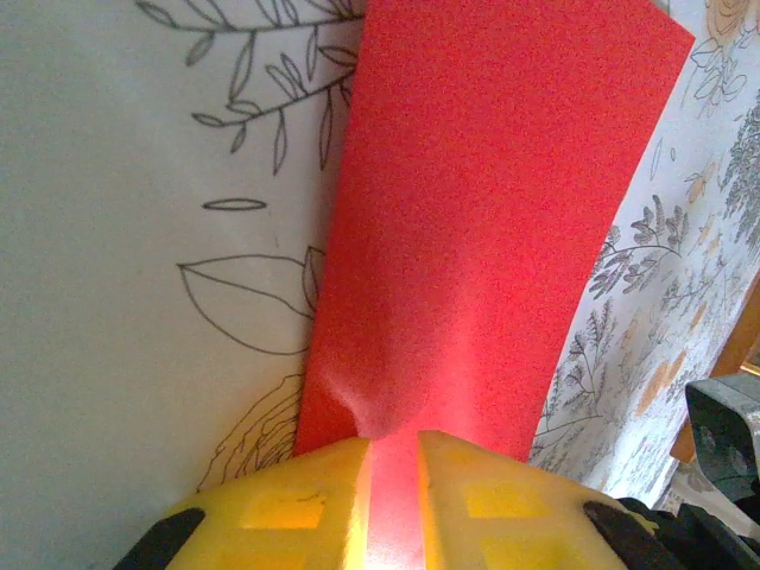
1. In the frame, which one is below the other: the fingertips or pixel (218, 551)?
pixel (218, 551)
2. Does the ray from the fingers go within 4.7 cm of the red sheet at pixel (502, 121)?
no
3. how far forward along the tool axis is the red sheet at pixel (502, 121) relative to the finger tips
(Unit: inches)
0.6 in
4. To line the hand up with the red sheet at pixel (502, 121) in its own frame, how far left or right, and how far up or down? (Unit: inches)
0.8 in to the right, 2.5 in up
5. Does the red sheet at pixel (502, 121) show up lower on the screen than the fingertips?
no
